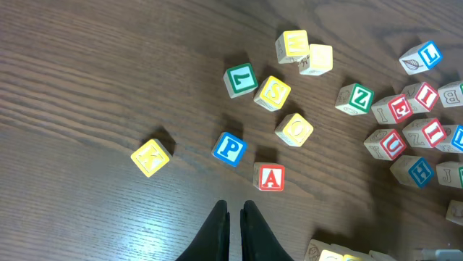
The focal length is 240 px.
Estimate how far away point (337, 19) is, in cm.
32.4
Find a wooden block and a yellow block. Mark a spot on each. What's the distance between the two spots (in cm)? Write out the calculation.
Wooden block: at (152, 156), depth ≈ 25.0 cm
Yellow block: at (275, 90), depth ≈ 27.5 cm
Difference across the image ≈ 15.5 cm
Depth difference = 27.5 − 25.0 = 2.5 cm
Distance = √(difference across the image² + depth difference²) = √(15.5² + 2.5²) = 15.7 cm
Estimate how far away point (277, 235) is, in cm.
30.2
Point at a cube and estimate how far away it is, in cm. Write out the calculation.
Location: (422, 58)
Opposite edges: (413, 47), (428, 69)
Span in the image = √((428 − 413)² + (69 − 47)²) = 27 px
Physical span ≈ 3.5 cm
Depth = focal length × physical span ÷ span in the image = 240 × 3.5 ÷ 27 = 31.1 cm
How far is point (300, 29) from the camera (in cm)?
31.5
